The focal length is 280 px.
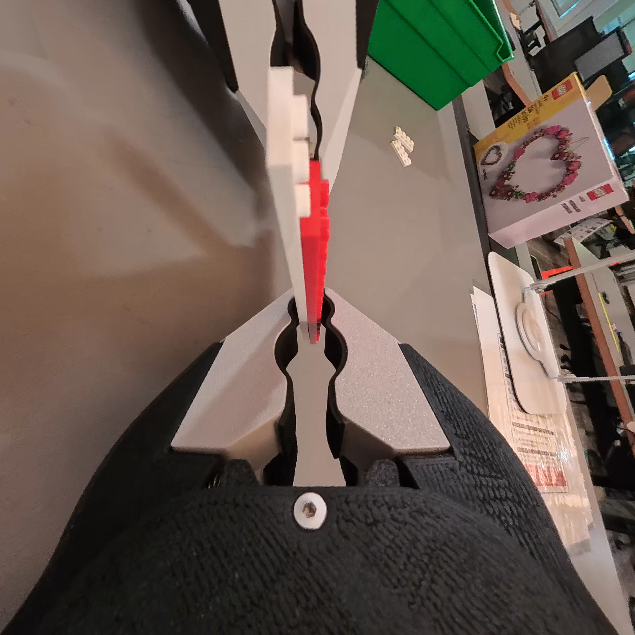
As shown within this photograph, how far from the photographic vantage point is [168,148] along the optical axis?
0.173 metres

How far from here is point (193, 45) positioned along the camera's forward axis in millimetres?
205

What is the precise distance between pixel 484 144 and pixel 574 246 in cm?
127.1

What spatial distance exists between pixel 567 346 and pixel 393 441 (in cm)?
273.3

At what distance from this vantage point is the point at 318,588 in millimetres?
42

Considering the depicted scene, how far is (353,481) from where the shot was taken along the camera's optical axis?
18.9cm

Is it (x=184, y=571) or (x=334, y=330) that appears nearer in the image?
(x=184, y=571)

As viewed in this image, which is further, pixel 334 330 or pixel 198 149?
pixel 198 149

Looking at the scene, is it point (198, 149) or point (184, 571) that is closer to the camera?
point (184, 571)

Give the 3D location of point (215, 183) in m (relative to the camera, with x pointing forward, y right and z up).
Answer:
(0.186, -0.068, 0.089)

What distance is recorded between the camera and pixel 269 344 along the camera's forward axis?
95 mm

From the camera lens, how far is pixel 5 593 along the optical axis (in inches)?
3.81

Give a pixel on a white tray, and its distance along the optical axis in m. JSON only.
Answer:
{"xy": [522, 335], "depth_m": 0.393}

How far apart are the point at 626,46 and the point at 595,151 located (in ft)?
12.207

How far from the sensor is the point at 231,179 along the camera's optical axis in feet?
0.640

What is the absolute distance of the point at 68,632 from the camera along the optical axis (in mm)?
38

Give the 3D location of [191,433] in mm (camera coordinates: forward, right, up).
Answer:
(67, -30, -28)

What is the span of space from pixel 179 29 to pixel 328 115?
0.159 metres
